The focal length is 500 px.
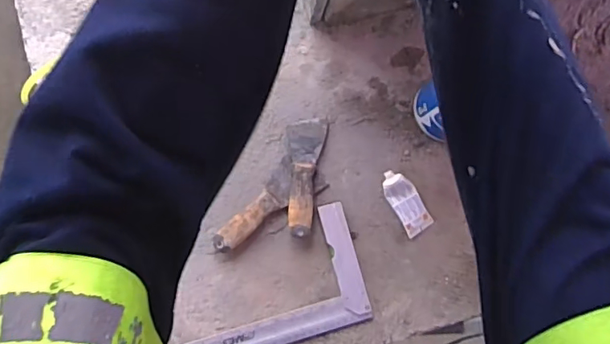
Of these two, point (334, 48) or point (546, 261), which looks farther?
point (334, 48)

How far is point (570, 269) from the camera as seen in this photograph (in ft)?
0.804

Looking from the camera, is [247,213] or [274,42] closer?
[274,42]

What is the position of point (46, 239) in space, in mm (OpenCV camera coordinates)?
(-108, 28, 210)

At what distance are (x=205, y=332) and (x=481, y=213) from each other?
504 mm

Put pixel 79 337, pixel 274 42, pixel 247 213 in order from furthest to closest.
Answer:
pixel 247 213 > pixel 274 42 > pixel 79 337

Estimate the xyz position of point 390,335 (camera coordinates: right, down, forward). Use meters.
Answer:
(0.121, 0.232, 0.715)

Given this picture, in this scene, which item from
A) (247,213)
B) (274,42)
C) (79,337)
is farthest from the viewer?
(247,213)

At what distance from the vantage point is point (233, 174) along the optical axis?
71.3cm

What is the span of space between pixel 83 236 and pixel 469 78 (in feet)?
0.691

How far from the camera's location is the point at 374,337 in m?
0.711

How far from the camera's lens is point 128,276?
8.82 inches

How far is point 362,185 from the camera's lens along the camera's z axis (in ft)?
2.428

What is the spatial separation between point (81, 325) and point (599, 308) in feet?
0.761

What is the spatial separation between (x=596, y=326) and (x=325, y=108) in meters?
0.537

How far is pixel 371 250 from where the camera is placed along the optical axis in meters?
0.724

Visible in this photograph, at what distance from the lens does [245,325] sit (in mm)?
692

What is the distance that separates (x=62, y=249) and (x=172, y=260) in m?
0.061

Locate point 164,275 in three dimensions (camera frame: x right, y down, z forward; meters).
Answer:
(-0.071, 0.052, 0.256)

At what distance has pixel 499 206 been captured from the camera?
0.270 metres

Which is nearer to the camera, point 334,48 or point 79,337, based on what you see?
point 79,337

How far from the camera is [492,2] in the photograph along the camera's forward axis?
10.54 inches
